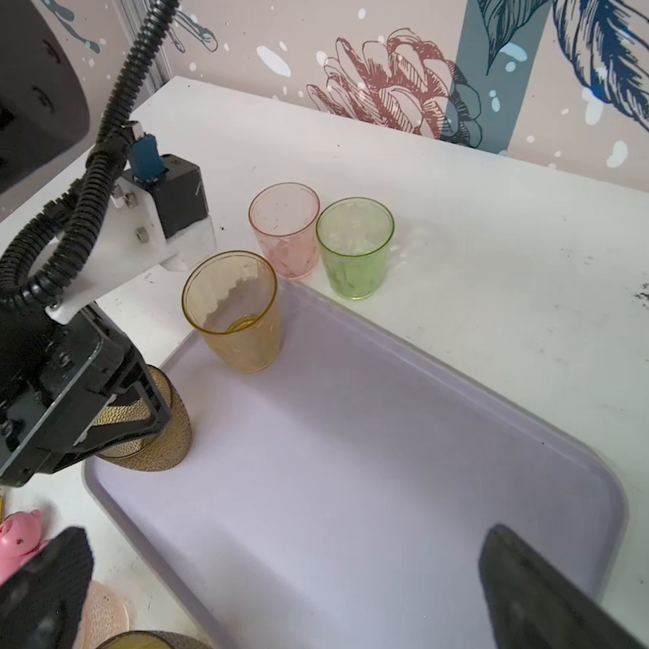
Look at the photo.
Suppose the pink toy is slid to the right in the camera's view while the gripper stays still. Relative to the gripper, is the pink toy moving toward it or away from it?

toward it

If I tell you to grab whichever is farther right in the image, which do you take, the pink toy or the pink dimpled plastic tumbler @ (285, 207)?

the pink dimpled plastic tumbler

